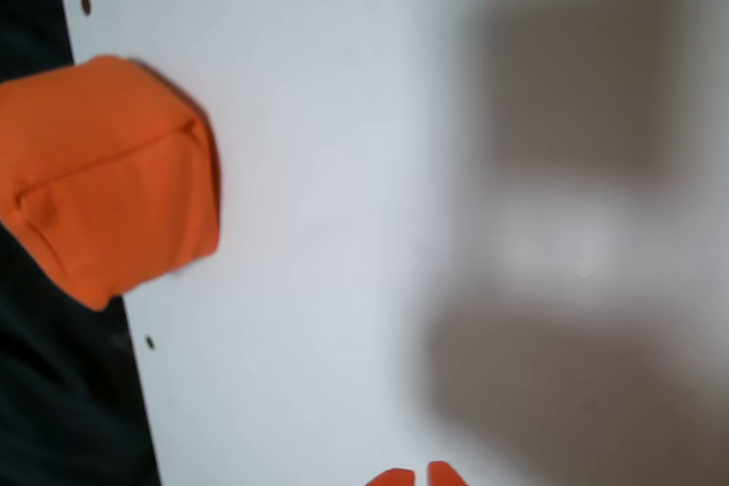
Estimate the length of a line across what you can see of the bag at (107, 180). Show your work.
Real size ≈ 7.0 cm
Edge pixels: (52, 72), (157, 276)
Size in pixels = √((157 − 52)² + (276 − 72)²) = 229 px
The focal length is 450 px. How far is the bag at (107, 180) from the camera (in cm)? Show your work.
Distance from the camera = focal length × real size / size in pixels = 450 × 7.0 / 229 = 13.8 cm
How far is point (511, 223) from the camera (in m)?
0.10
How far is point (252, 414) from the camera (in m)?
0.19
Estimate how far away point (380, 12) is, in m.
0.10
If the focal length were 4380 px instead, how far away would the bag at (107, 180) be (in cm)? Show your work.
Distance from the camera = focal length × real size / size in pixels = 4380 × 7.0 / 229 = 133.9 cm
